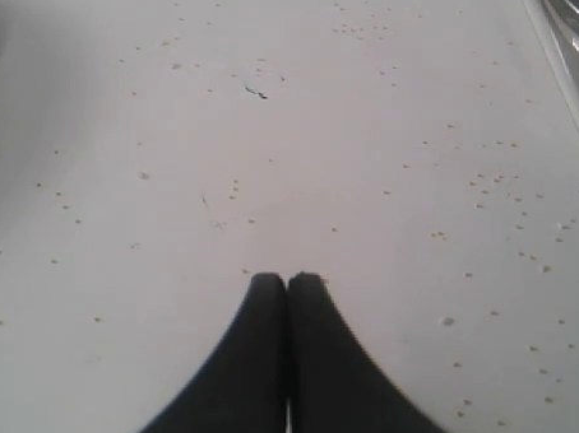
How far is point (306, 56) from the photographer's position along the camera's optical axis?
0.33 metres

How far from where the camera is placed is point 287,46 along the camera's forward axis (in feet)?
1.11

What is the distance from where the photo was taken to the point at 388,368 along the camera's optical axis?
23.4 cm

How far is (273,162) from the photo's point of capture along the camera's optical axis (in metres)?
0.29

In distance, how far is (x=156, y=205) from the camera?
0.28 m

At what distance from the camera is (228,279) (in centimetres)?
25.8

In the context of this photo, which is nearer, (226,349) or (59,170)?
(226,349)

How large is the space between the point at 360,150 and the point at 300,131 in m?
0.03

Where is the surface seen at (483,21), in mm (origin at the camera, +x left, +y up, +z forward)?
(-108, 108, 342)

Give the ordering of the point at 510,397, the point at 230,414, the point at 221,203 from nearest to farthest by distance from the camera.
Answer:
the point at 230,414, the point at 510,397, the point at 221,203

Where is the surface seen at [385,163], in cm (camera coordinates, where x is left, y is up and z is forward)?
(-4.4, 2.4, 28.8)

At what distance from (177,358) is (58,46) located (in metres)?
0.20

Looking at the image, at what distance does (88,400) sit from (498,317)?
0.15 metres

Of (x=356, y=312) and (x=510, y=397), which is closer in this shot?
(x=510, y=397)

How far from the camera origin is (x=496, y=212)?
27.1 cm

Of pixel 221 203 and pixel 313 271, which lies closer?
pixel 313 271

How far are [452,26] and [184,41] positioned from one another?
14.9 centimetres

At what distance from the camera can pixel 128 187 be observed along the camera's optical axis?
0.940ft

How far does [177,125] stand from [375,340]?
0.14 meters

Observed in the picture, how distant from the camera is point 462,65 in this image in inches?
12.73

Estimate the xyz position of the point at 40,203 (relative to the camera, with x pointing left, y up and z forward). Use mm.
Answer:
(113, 6, 284)

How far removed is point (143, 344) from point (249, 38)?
18.1 centimetres

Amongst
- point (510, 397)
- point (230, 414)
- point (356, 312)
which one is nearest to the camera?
point (230, 414)
